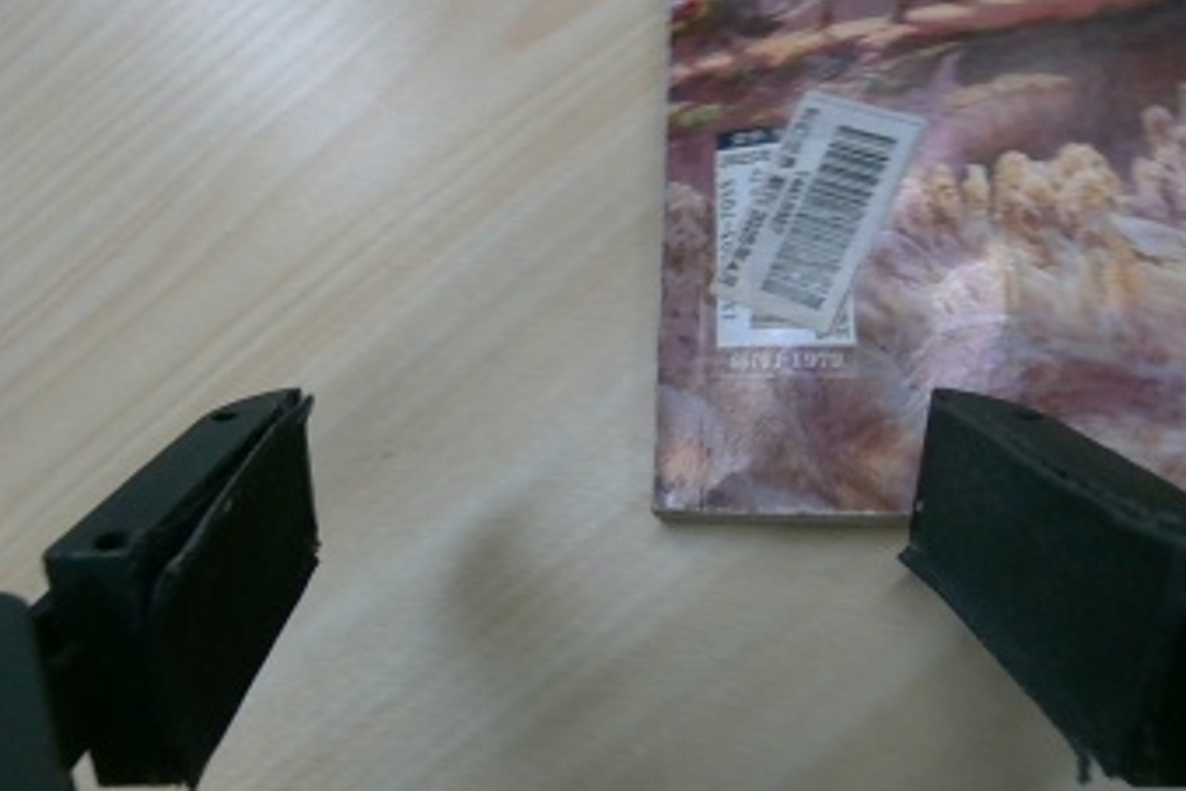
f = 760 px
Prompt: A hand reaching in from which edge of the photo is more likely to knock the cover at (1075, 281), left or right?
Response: right

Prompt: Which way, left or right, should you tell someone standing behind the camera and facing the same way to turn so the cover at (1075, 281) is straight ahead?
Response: right

